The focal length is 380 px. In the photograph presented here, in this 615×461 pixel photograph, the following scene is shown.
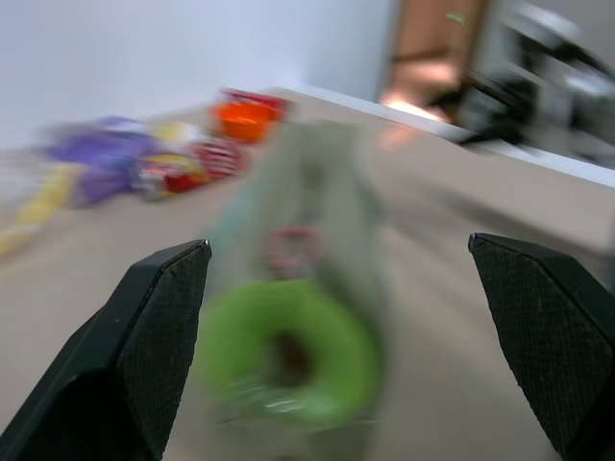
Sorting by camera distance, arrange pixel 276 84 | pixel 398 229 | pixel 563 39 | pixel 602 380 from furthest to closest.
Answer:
1. pixel 276 84
2. pixel 398 229
3. pixel 563 39
4. pixel 602 380

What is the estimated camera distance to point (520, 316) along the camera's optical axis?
7.9 centimetres

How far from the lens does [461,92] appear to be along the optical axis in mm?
382

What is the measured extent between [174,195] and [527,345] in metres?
0.477

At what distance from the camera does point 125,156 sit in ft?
1.530

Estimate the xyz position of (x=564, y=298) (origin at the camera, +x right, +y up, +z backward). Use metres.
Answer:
(0.046, -0.012, -0.066)

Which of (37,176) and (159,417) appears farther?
(37,176)

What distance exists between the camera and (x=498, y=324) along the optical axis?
89 mm

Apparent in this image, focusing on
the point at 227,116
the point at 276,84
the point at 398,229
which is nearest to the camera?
the point at 398,229

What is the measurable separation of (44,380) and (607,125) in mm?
435

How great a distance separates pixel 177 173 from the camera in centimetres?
47.3

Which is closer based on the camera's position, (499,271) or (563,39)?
(499,271)

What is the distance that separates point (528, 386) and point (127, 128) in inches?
20.25

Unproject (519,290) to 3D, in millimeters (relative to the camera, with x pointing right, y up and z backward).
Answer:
(45, -13, -80)

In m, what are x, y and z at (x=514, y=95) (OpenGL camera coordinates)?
(0.193, 0.126, -0.349)

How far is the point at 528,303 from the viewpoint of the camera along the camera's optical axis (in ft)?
0.251

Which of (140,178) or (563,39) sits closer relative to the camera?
(563,39)

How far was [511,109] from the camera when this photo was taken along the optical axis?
352 millimetres

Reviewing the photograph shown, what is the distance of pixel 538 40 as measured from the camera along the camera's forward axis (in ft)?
1.064

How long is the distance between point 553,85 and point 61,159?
1.704 ft

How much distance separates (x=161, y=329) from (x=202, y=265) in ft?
0.098

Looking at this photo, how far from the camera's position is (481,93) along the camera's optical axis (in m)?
0.365

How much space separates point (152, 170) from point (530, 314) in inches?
18.09
